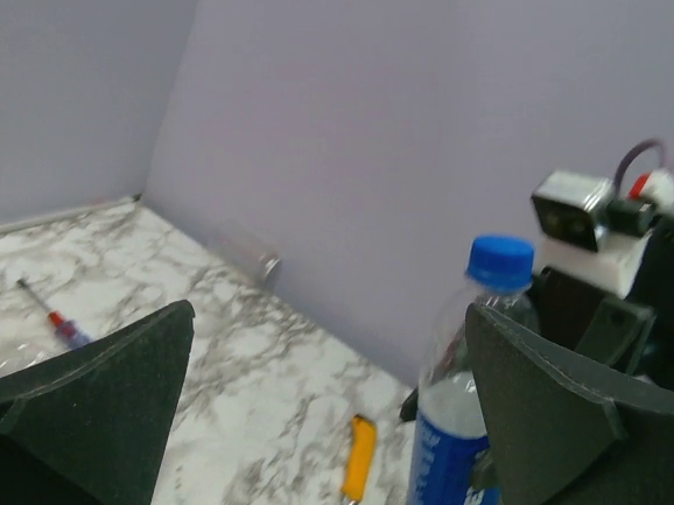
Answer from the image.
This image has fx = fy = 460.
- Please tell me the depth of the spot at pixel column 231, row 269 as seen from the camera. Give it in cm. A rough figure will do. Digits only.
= 85
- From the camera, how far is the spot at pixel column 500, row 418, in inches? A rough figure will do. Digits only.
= 4
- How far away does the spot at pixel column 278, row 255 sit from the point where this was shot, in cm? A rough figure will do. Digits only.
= 86
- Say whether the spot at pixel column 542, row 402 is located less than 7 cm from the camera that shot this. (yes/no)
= no
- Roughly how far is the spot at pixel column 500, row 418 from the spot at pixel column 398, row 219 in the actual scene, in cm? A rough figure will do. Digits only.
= 65
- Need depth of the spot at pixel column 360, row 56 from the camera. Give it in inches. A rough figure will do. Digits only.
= 28
